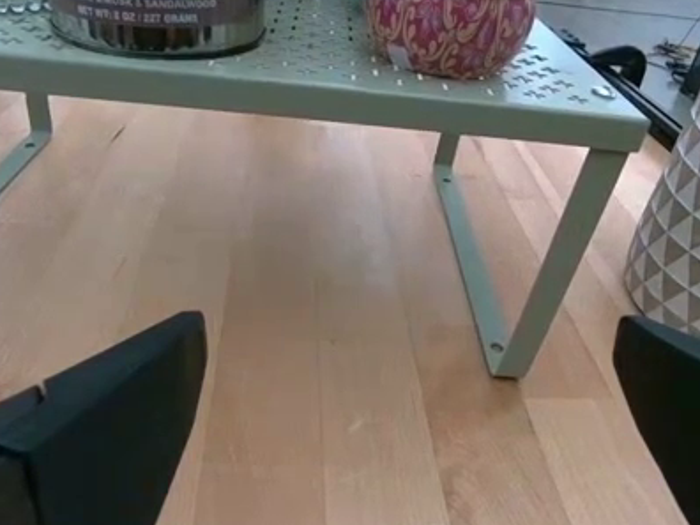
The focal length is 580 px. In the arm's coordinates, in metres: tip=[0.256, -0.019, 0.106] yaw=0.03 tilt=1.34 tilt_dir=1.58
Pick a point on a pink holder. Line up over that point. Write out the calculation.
Pink holder: at (449, 0)
Spot straight below the gripper: below the image
Gap right in the image ~ 0.012 m
Gap up in the image ~ 0.119 m
Image right, in the arm's axes = (cos(yaw), sin(yaw)) = (cos(0.03), sin(0.03)) = (1.000, 0.030)
Image up, in the arm's axes = (-sin(yaw), cos(yaw)) = (-0.030, 1.000)
Move = gap right * image right + gap up * image up = 0.012 * (1.000, 0.030) + 0.119 * (-0.030, 1.000) = (0.008, 0.119) m
New position = tip + move = (0.256, -0.019) + (0.008, 0.119) = (0.264, 0.100) m
Distance to move = sqrt(0.008**2 + 0.119**2) = 0.119 m
Lined up before the move (within 0.02 m)? 0.119 >= 0.02, so no
